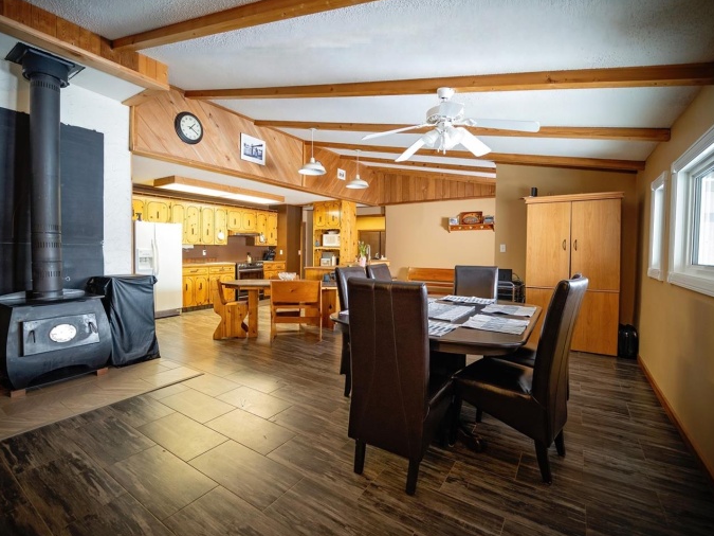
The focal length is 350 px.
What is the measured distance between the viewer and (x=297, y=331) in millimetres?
5091

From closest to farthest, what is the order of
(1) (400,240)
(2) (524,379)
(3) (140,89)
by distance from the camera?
1. (2) (524,379)
2. (3) (140,89)
3. (1) (400,240)

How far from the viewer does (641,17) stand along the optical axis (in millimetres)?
1842

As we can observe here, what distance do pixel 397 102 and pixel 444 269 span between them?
460cm

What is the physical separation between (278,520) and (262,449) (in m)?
0.57

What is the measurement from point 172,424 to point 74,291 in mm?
1767

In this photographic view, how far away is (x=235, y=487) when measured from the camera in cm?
174

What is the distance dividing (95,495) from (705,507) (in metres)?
2.93

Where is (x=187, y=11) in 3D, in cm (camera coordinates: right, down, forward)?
(-115, -174, 223)

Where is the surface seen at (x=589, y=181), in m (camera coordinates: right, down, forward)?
(3.17, -1.19, 4.89)

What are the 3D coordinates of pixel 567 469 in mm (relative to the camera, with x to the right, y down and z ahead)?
(1169, 1125, 2025)

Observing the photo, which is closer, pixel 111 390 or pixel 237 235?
pixel 111 390

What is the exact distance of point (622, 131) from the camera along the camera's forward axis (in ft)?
11.0

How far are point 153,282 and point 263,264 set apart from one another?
483cm

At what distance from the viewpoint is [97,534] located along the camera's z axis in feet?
4.67

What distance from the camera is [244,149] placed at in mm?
4605

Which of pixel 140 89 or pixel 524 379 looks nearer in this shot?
pixel 524 379

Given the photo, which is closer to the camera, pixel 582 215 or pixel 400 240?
pixel 582 215

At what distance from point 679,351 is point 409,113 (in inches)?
125

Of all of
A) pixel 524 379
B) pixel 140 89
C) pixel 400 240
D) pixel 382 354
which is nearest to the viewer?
pixel 382 354

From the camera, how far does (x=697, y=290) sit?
232 cm

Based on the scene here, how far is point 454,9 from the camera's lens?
1946 mm

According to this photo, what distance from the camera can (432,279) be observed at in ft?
25.0
